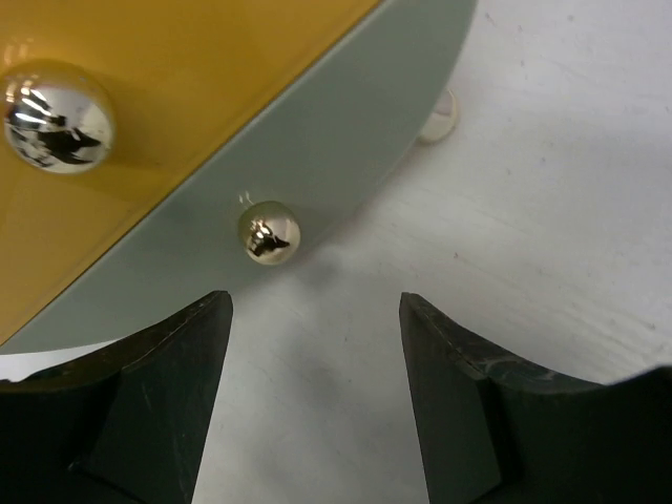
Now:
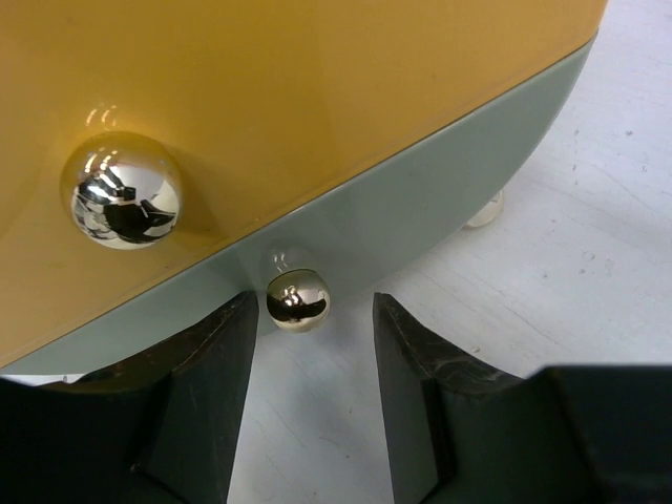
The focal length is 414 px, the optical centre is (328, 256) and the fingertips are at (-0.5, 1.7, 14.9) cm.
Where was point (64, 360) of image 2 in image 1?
[53, 335]
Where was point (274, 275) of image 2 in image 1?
[242, 211]
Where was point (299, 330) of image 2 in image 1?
[272, 258]
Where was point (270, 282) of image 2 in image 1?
[239, 219]
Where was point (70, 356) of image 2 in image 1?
[58, 330]
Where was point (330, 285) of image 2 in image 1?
[297, 215]
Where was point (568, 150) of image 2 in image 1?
[513, 46]
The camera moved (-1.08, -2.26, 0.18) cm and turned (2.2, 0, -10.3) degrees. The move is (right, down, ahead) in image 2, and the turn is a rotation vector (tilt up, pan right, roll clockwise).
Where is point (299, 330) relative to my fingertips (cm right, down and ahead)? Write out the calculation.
Same point in image 1: (272, 258)
Lens distortion: small
Corrected for the turn = (272, 258) rotated by (-2.2, 0, 10.3) degrees = (271, 264)
Disparity in y = 264 − 330 = -66 px
Pixels from centre = 264 − 256 = 8 px
Depth = (focal length × move down − pixels from centre × move ahead) ÷ disparity = (414 × (-2.26) − 8 × 0.18) ÷ (-66) = (-935.64 − 1.44) ÷ (-66) = -937.08 ÷ (-66) = 14.2 cm
Right of the camera = (x − centre x) × depth ÷ focal length = (299 − 328) × 14.2 ÷ 414 = -1.0 cm
Down from the camera = (y − centre y) × depth ÷ focal length = (330 − 256) × 14.2 ÷ 414 = 2.5 cm
From the fingertips = (right, down, depth) − fingertips = (-1.0, 2.5, 14.2) − (-0.5, 1.7, 14.9) = (-0.5, 0.8, -0.7) cm
Between the fingers? yes
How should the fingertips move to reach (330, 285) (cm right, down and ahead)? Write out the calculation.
Same point in image 1: (297, 215)
Lens distortion: small
Corrected for the turn = (297, 215) rotated by (-2.2, 0, 10.3) degrees = (303, 226)
Disparity in y = 226 − 285 = -59 px
Pixels from centre = 226 − 256 = -30 px
Depth = (focal length × move down − pixels from centre × move ahead) ÷ disparity = (414 × (-2.26) − (-30) × 0.18) ÷ (-59) = (-935.64 − (-5.4)) ÷ (-59) = -930.24 ÷ (-59) = 15.8 cm
Right of the camera = (x − centre x) × depth ÷ focal length = (330 − 328) × 15.8 ÷ 414 = 0.1 cm
Down from the camera = (y − centre y) × depth ÷ focal length = (285 − 256) × 15.8 ÷ 414 = 1.1 cm
From the fingertips = (right, down, depth) − fingertips = (0.1, 1.1, 15.8) − (-0.5, 1.7, 14.9) = (0.6, -0.6, 0.9) cm
Between the fingers? maybe
